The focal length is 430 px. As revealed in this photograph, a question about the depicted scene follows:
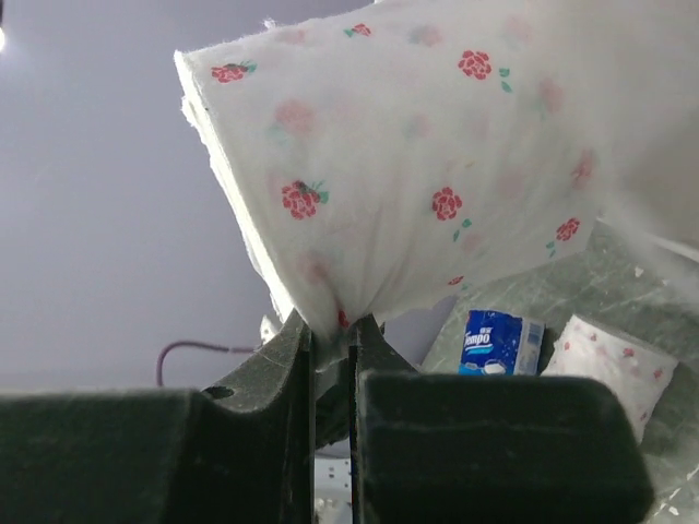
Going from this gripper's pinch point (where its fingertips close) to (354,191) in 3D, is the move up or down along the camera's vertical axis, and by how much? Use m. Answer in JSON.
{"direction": "up", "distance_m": 0.035}

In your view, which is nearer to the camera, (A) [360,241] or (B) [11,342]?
(A) [360,241]

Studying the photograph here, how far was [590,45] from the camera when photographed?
13.7cm

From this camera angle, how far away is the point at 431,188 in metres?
0.128

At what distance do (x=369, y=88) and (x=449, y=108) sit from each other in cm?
2.4

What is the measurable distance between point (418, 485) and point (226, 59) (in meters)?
0.114

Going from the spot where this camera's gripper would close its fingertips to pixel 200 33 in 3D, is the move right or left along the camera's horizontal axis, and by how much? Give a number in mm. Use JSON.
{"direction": "left", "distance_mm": 241}

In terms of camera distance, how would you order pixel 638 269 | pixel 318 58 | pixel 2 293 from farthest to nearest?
pixel 2 293, pixel 638 269, pixel 318 58

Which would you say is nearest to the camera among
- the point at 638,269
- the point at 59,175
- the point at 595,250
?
the point at 638,269

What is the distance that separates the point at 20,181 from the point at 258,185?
2.638 ft

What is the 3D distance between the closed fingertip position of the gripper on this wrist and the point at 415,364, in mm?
874

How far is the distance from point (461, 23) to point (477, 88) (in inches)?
0.93

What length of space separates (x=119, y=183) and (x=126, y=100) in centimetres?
13.7

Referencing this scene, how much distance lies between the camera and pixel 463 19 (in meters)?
0.134

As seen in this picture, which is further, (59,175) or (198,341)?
(198,341)

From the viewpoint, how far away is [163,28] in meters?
0.650

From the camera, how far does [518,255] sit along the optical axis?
154 mm

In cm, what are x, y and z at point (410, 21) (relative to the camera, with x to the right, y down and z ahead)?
(1.7, -7.5, 13.4)

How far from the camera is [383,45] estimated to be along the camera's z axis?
13.0 centimetres

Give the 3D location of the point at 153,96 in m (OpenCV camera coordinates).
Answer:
(-0.328, -0.260, 0.683)

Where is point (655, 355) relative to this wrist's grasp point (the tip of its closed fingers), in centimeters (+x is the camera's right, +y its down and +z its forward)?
(29.5, 7.8, 26.6)

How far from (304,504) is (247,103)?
9.7 centimetres

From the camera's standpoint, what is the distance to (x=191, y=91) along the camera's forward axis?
0.352 ft

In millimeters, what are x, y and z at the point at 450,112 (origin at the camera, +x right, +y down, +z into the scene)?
(27, -43, 127)

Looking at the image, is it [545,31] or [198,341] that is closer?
[545,31]

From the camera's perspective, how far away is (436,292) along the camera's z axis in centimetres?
14.3

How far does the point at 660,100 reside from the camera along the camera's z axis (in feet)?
0.483
